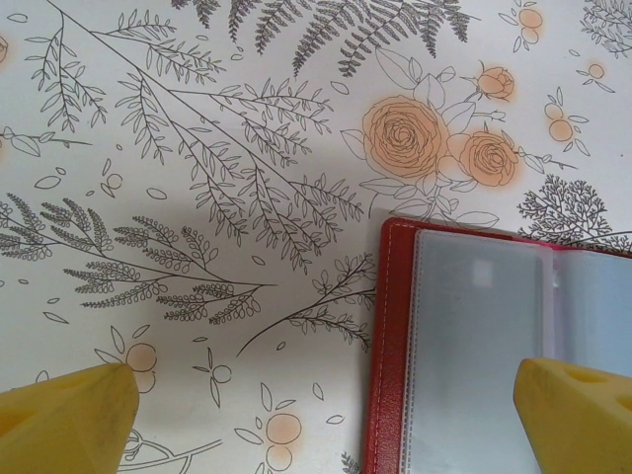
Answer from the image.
Operator: How far away from the viewer does the spot at x=235, y=308 sit in cm? Roughly is fine.
Robot: 15
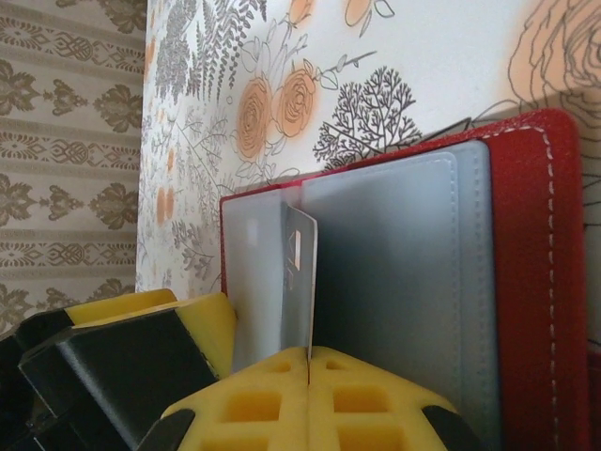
Operator: How far away from the viewer does the spot at x=355, y=324 sit in cm? Roughly is fine.
Robot: 10
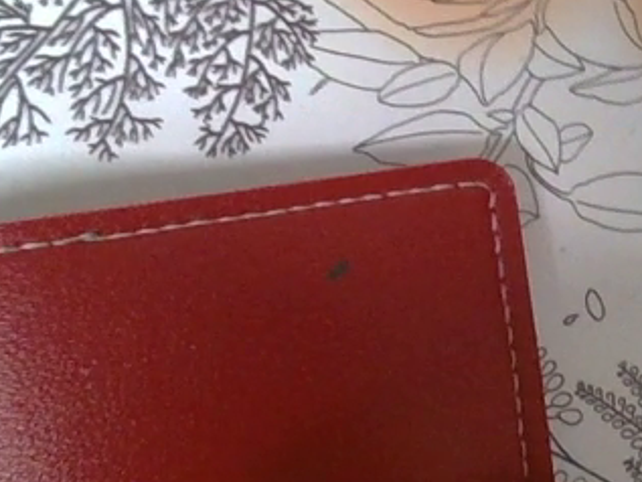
Operator: How far away from the viewer does the spot at x=480, y=11 sit in cm? Roughly is fine.
Robot: 11
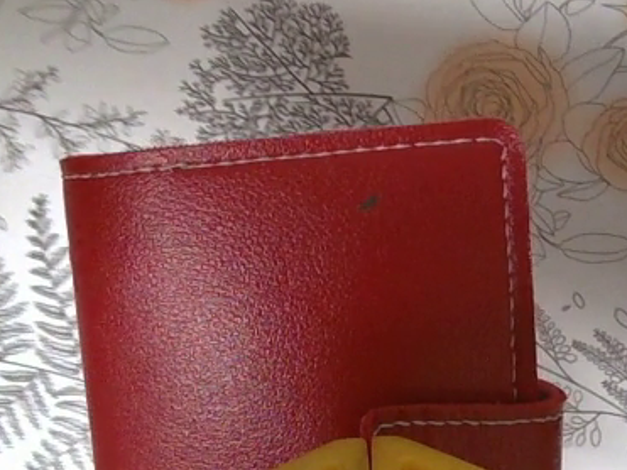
Operator: How far away from the viewer does the spot at x=568, y=382 sit in cm? Roughly is fine.
Robot: 18
